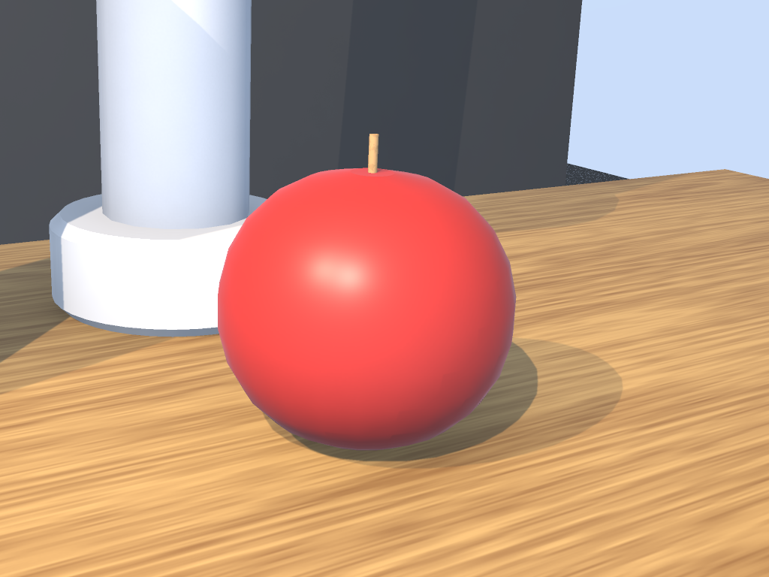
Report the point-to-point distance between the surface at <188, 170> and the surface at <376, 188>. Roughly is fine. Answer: 126 millimetres
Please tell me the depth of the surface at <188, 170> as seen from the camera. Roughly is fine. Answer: 393 millimetres
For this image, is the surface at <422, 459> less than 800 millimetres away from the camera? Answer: Yep
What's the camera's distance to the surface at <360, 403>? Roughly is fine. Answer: 278 millimetres
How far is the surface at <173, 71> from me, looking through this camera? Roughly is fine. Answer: 382 millimetres
